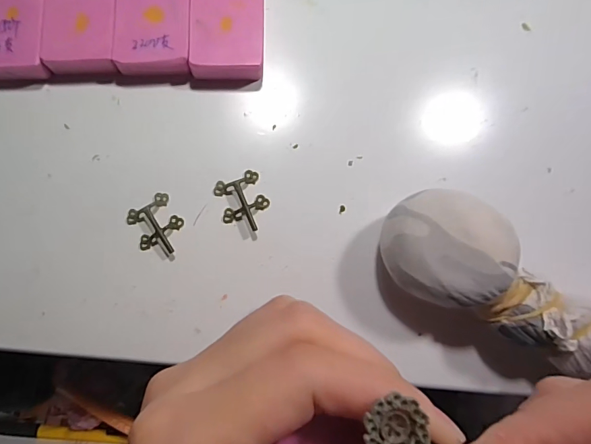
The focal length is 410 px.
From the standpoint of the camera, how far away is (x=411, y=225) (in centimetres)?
20.3

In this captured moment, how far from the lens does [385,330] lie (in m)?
0.23

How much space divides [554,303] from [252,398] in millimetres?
171

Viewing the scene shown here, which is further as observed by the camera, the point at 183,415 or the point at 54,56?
the point at 54,56

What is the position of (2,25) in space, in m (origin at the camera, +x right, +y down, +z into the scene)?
(-0.176, -0.118, 0.216)

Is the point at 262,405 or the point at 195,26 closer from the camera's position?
the point at 262,405

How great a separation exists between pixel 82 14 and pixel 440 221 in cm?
23.0

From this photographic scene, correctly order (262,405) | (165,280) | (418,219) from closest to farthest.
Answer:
(262,405)
(418,219)
(165,280)

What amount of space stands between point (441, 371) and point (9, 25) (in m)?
0.32

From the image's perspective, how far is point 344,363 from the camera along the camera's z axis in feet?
0.35

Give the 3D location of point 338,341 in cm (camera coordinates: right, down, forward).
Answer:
(1.1, 3.3, 11.8)

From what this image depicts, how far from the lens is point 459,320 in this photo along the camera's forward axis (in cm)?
24.4

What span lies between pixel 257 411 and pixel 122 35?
21.9 centimetres

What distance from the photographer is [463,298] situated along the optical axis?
201mm

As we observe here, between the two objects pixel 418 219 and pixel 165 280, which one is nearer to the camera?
pixel 418 219

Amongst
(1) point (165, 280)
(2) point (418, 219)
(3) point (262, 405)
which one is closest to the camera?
(3) point (262, 405)

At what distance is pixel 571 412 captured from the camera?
0.373ft

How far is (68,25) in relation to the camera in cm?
22.1

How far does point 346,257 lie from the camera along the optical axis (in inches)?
9.34

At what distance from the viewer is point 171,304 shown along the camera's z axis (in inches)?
8.85

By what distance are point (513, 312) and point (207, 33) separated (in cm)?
21.6

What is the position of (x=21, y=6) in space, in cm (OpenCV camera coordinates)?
(-16.6, -13.0, 21.9)
